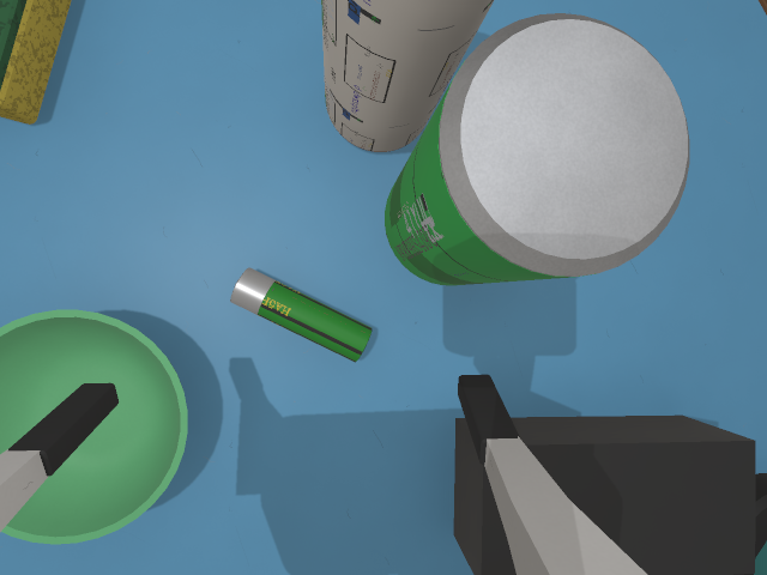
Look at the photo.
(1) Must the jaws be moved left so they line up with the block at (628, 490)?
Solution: No
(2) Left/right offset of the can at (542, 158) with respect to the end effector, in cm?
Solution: 6.5 cm right
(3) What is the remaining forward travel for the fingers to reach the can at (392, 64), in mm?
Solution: 39 mm
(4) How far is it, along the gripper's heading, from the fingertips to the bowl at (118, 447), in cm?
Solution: 5.8 cm
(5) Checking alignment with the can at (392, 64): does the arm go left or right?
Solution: Right
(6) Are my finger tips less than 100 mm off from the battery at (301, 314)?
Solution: Yes
